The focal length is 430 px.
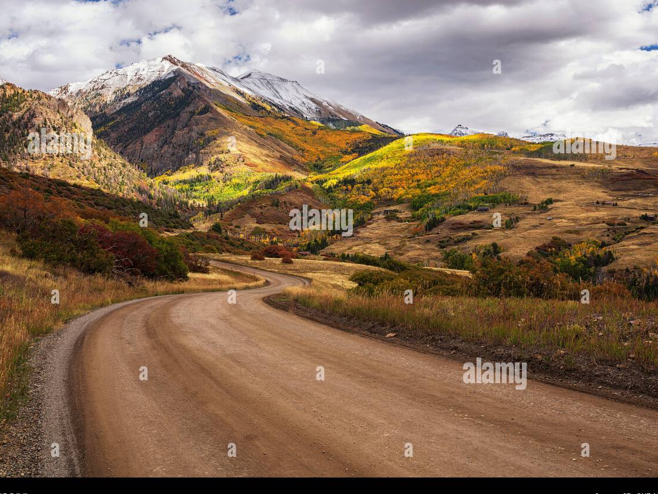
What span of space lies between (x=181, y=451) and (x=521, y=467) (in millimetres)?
3797

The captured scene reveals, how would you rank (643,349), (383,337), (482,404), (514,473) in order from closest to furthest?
(514,473) < (482,404) < (643,349) < (383,337)

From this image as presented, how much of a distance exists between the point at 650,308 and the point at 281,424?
9.76 m

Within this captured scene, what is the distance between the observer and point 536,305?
11755 millimetres

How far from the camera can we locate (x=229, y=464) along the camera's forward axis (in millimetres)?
4749

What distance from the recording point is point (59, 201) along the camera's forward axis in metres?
36.4

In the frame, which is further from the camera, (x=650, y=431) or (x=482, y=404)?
(x=482, y=404)

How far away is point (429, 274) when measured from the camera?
46286 millimetres

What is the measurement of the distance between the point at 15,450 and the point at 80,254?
2392 centimetres

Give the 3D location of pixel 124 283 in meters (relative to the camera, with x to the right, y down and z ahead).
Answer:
(-13.08, 2.37, 27.55)

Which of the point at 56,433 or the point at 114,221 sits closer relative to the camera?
the point at 56,433

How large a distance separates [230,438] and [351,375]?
3.11m

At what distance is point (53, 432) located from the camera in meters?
5.71

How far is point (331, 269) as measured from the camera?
67694mm

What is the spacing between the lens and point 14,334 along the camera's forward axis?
401 inches

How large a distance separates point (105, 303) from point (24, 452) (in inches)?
652

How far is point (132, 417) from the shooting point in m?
6.15

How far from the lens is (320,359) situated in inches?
366

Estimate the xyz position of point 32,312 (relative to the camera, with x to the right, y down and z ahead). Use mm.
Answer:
(-9414, 2075, 13626)

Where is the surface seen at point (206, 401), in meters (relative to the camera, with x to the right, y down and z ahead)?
(-1.92, 2.43, 6.76)

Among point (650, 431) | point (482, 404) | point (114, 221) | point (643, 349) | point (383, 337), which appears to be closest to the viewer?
point (650, 431)

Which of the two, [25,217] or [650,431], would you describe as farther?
[25,217]
